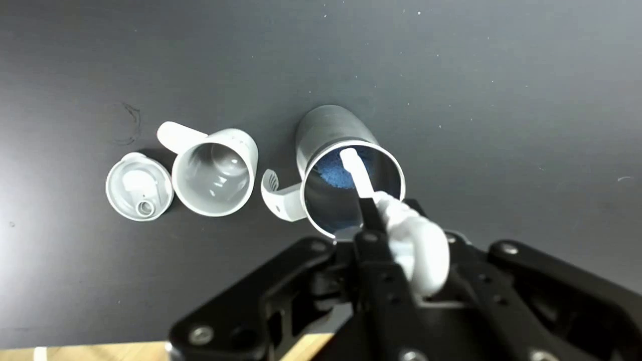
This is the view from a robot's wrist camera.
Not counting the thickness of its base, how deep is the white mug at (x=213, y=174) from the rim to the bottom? ~123 mm
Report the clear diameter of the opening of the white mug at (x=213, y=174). ~77 mm
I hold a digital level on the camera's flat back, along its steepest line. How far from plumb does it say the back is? ~73°
